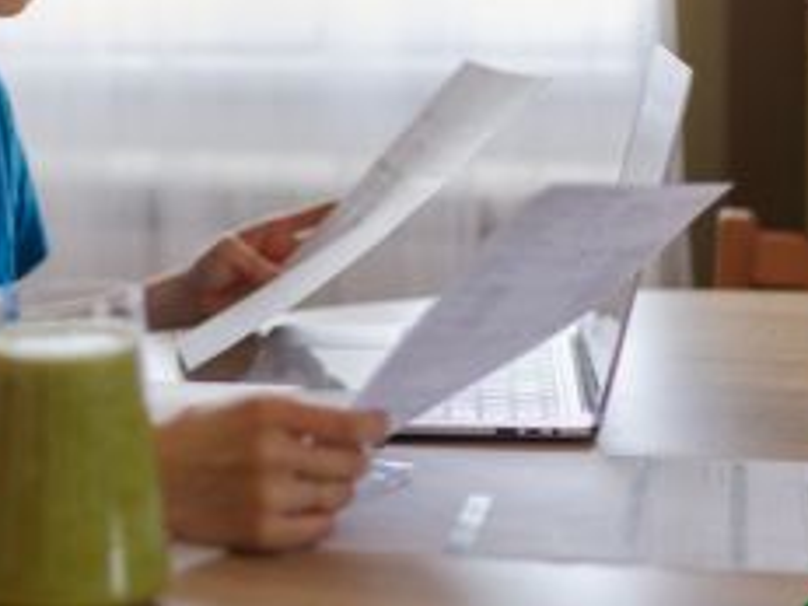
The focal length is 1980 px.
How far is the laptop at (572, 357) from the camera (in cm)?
127.3
